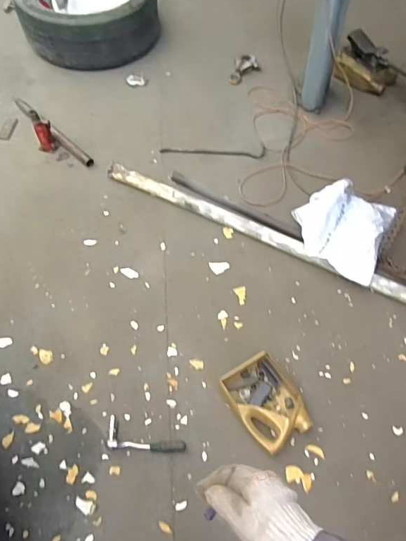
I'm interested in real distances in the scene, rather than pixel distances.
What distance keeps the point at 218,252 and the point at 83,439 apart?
33.68 inches

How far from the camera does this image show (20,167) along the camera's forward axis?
2069 mm

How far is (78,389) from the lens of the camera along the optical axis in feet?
4.815

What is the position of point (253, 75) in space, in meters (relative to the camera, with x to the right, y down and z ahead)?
(0.283, -1.023, 2.433)

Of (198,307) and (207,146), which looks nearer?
(198,307)

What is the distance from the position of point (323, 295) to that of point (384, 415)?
1.631 ft

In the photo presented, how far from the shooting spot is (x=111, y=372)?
1491 millimetres

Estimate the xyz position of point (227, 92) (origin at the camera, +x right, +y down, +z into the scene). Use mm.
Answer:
(138, -901, 2345)

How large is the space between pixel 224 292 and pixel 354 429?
683 mm

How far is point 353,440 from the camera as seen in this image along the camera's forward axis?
1.340 metres

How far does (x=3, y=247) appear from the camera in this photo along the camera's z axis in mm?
1838

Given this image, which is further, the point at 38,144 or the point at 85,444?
the point at 38,144

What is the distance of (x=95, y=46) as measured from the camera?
2.367 metres

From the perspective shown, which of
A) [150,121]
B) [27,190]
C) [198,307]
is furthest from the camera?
[150,121]

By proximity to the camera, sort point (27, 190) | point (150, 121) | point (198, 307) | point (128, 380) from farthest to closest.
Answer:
point (150, 121)
point (27, 190)
point (198, 307)
point (128, 380)

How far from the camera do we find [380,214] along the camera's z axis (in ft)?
5.686

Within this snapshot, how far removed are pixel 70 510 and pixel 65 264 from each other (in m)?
0.907

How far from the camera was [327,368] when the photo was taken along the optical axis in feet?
4.849

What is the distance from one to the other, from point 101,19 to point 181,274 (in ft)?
4.609

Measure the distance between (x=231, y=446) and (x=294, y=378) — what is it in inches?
12.66

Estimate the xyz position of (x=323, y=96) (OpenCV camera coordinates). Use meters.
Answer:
(0.619, -0.856, 2.245)

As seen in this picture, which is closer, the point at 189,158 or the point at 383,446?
the point at 383,446

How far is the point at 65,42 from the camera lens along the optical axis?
7.728ft
